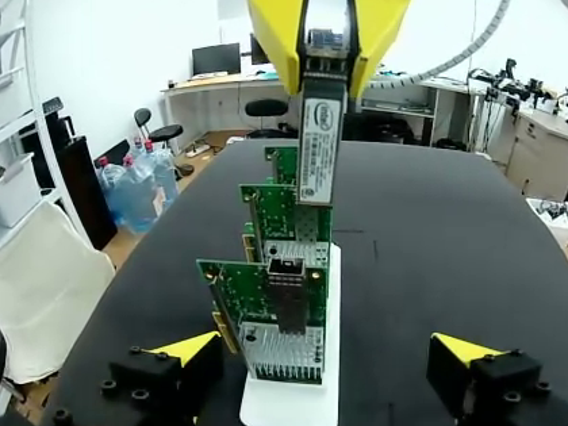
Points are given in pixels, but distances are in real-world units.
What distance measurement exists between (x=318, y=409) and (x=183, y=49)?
11.055 ft

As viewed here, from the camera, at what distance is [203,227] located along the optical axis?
42.2cm

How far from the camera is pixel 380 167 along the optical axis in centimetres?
55.6

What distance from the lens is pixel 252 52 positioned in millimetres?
2632

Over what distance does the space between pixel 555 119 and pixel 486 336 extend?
8.169 feet

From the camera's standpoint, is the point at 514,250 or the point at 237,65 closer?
the point at 514,250

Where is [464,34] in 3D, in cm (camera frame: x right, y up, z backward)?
(169.1, 184.5, -199.4)

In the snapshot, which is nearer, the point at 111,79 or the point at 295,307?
the point at 295,307

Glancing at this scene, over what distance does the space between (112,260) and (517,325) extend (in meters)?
1.914

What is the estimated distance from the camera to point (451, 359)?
0.075 metres

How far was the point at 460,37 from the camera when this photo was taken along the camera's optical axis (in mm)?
2025

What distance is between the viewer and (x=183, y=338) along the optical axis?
26.1 centimetres

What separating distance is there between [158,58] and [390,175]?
9.096 feet

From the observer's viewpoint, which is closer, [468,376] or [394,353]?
[468,376]

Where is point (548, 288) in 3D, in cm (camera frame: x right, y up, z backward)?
(35.2, -9.7, -24.8)

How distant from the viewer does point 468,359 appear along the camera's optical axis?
0.068 meters

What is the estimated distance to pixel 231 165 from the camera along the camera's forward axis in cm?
60.9
